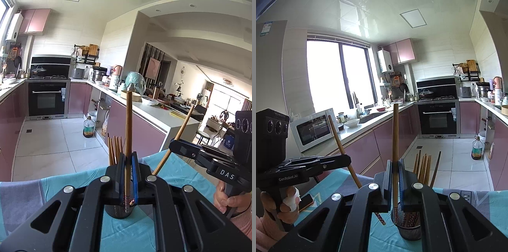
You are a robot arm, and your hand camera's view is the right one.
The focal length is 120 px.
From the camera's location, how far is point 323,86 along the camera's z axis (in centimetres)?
141.4

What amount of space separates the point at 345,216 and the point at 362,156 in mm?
1009

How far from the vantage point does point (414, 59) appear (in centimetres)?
217.6

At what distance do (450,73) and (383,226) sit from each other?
108.35 inches

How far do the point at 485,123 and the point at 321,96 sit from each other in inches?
91.41

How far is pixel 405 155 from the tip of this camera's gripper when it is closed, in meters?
1.887

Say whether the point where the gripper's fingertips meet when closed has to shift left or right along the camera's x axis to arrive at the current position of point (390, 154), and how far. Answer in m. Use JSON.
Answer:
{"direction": "right", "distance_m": 0.087}

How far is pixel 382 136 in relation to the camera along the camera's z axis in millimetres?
1331

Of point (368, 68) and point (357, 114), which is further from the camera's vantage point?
point (368, 68)

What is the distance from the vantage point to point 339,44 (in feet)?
5.112

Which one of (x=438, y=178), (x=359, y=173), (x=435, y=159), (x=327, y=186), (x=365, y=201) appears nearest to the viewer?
(x=365, y=201)

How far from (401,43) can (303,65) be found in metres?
2.082

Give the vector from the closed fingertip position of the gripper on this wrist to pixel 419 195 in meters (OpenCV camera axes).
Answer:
(0.009, 0.000, -0.061)

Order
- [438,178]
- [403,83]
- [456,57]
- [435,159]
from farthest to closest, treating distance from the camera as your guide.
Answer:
1. [403,83]
2. [456,57]
3. [435,159]
4. [438,178]

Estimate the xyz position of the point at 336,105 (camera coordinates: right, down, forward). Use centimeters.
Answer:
(-66.0, -30.4, 161.1)

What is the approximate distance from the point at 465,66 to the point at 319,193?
2881 mm

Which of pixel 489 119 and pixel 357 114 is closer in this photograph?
pixel 489 119

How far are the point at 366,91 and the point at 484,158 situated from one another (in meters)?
2.296

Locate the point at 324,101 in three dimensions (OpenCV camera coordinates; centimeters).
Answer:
(-77.3, -33.0, 143.5)

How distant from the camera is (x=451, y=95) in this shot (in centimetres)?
209.2

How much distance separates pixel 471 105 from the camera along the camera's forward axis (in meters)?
1.638

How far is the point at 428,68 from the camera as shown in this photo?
2.323m

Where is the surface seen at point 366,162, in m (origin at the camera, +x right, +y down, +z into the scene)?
(-0.152, 0.341, 1.072)

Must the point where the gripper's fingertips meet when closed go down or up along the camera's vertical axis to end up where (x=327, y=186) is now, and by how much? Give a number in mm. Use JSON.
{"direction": "down", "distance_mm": 229}

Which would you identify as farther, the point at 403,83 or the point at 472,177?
the point at 403,83

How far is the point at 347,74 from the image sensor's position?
1794 mm

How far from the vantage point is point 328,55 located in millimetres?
1434
